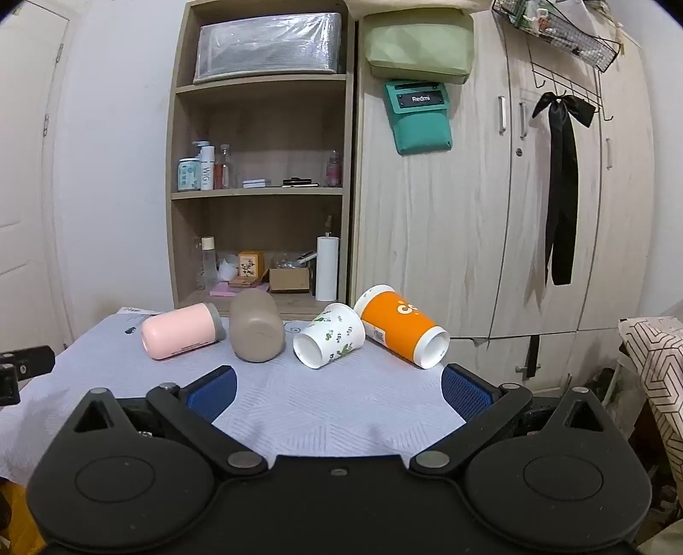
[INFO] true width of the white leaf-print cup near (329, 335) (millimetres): 61
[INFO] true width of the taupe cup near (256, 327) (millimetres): 72
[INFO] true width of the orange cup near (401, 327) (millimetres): 70
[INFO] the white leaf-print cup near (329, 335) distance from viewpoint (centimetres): 40
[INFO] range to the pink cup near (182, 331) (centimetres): 40
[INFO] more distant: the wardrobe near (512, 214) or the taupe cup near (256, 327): wardrobe
